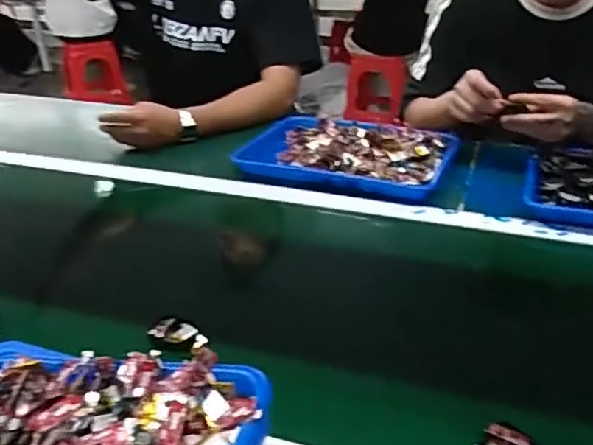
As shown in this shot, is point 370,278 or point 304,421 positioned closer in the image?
point 304,421

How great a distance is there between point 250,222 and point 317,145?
596 millimetres

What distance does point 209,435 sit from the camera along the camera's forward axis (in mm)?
380

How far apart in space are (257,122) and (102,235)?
549 millimetres

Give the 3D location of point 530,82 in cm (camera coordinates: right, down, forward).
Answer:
(43.5, -26.0, 107.5)

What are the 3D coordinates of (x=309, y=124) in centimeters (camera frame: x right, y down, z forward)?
(2.5, -17.9, 107.3)

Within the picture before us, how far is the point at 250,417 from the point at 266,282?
4.007ft

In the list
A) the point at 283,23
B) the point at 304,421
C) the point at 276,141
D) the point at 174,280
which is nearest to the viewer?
the point at 304,421

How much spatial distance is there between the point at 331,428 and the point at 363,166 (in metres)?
0.474

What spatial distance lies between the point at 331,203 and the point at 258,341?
2.659 ft

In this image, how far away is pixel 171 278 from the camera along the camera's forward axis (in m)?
1.550

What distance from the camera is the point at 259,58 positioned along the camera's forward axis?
1.252 metres

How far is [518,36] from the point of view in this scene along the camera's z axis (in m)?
1.063

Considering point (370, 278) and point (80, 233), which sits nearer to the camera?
point (370, 278)

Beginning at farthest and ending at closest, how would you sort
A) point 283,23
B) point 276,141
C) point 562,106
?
point 283,23
point 276,141
point 562,106

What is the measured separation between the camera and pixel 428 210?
2.657 ft

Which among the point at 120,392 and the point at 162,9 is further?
the point at 162,9

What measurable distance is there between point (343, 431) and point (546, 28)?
33.49 inches

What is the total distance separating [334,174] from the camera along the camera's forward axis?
893 mm

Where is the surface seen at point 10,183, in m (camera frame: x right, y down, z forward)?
(-0.621, -0.086, 1.324)

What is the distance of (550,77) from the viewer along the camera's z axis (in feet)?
3.449

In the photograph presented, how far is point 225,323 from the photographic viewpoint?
62.57 inches

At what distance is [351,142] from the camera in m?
0.948
